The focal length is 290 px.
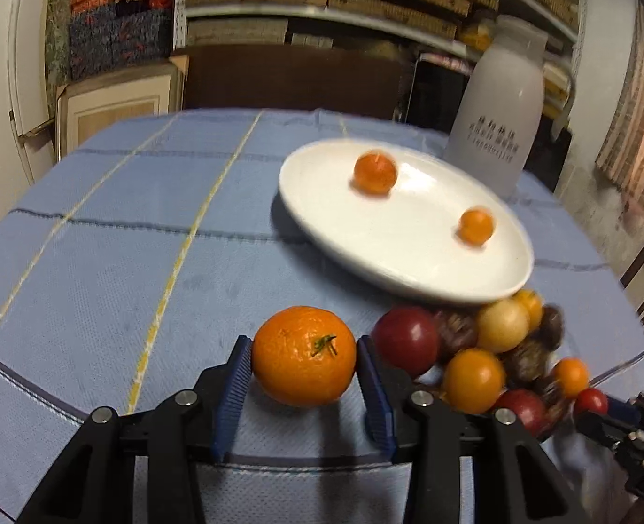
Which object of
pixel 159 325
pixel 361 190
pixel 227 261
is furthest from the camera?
pixel 361 190

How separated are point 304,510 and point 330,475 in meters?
0.023

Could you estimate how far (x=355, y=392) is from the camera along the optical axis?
14.9 centimetres

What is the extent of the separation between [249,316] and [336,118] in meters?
0.486

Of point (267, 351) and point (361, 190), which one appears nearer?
point (267, 351)

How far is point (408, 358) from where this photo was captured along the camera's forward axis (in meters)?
0.139

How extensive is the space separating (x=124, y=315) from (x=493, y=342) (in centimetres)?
24.7

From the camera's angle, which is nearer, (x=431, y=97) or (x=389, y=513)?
(x=389, y=513)

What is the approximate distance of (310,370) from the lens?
0.102 meters

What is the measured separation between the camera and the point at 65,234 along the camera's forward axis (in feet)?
0.637

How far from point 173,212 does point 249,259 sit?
99 mm

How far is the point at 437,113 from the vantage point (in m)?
1.029

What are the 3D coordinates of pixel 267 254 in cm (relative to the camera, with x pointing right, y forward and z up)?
(-4.1, 21.9, 0.6)

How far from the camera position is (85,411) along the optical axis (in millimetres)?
104

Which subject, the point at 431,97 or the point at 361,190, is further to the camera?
the point at 431,97

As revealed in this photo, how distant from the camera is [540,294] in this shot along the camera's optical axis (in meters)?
0.241

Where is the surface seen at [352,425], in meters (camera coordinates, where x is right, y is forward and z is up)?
(0.017, 0.134, -0.085)

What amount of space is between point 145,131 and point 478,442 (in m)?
0.556

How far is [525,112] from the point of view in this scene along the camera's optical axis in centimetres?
30.6

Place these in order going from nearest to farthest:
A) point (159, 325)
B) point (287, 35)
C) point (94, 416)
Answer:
1. point (94, 416)
2. point (159, 325)
3. point (287, 35)

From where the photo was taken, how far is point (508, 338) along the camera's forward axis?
15.9 cm

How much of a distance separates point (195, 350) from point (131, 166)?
0.285m

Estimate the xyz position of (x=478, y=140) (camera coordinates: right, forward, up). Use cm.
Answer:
(23.8, 36.3, 18.4)
